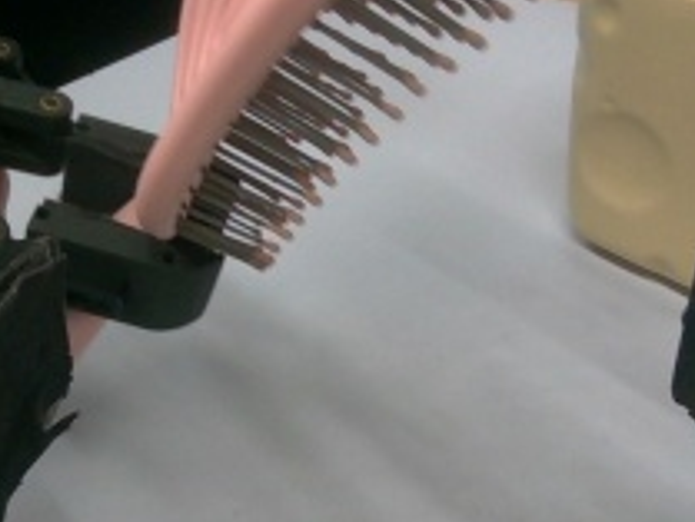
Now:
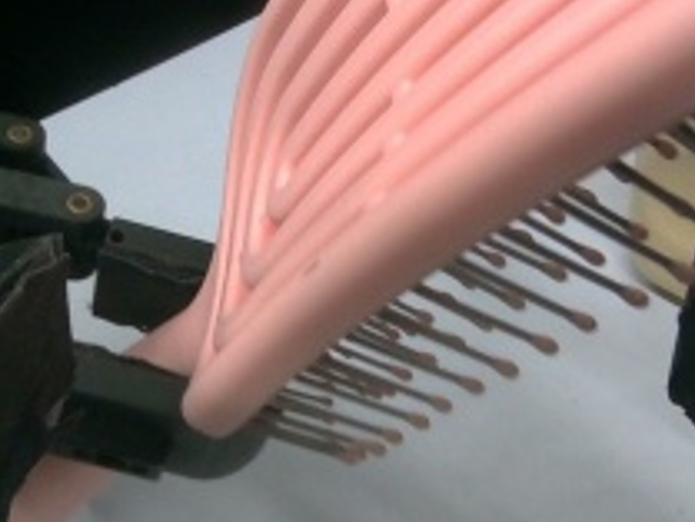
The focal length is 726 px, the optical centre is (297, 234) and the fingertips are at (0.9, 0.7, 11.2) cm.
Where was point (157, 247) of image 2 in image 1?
[119, 138]
